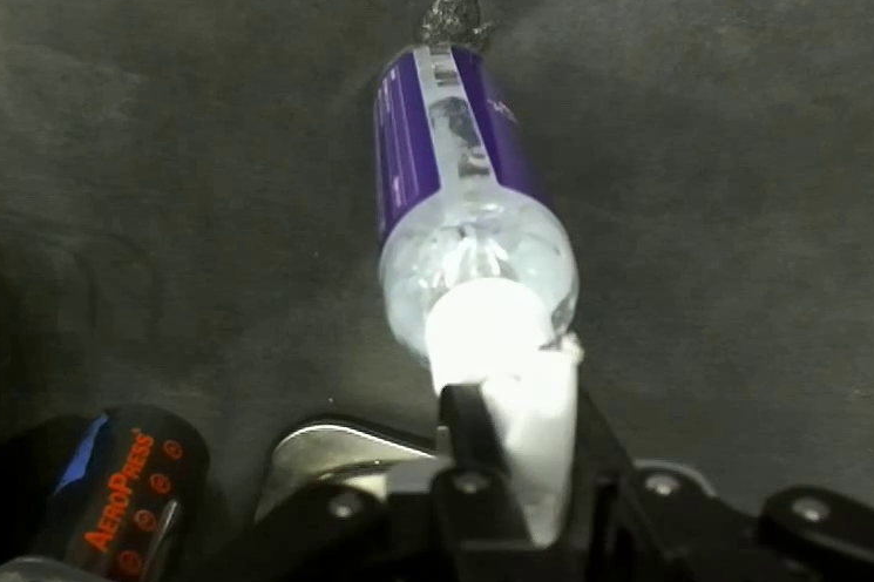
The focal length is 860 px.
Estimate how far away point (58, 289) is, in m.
0.387
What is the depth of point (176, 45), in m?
0.322
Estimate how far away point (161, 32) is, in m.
0.319
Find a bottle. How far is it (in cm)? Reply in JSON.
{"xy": [475, 257], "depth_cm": 18.1}
